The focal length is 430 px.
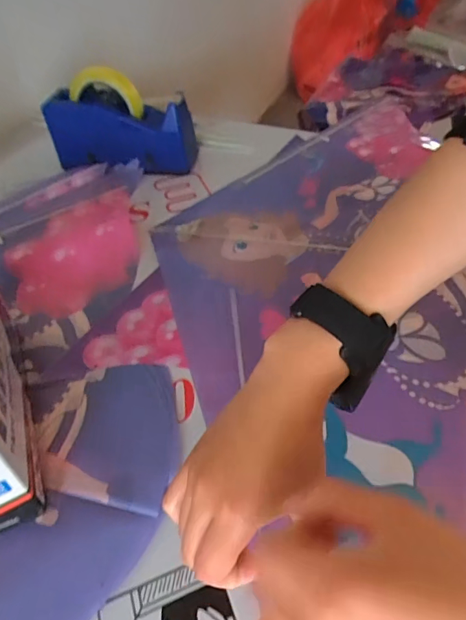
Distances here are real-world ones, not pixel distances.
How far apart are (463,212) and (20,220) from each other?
561 millimetres

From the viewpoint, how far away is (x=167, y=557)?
300 mm

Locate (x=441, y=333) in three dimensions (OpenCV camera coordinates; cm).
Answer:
(20.4, 2.4, 41.5)

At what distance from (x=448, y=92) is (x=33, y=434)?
0.99m

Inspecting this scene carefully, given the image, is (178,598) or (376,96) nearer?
(178,598)

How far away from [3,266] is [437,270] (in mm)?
463

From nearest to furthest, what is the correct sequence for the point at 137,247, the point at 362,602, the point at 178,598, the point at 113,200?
the point at 362,602 < the point at 178,598 < the point at 137,247 < the point at 113,200

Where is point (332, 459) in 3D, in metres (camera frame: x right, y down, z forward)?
(0.080, 0.121, 0.339)

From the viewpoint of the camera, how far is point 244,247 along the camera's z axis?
0.54 meters

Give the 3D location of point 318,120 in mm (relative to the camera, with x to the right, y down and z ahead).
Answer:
(182, -399, 934)

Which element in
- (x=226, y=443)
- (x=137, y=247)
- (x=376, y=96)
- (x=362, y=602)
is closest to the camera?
(x=362, y=602)

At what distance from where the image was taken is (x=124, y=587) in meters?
0.29

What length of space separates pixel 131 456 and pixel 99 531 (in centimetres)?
6.1

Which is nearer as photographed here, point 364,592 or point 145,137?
point 364,592

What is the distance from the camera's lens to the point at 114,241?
0.54 metres

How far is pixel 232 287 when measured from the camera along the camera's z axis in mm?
494

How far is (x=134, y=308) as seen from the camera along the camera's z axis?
1.576 ft

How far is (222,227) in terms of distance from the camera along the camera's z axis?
57.1 centimetres

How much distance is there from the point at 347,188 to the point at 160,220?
0.869 feet

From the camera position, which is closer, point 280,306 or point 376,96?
point 280,306

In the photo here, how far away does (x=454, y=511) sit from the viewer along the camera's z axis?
0.30m

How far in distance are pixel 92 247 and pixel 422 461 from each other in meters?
0.42

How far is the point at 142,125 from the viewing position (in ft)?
2.12
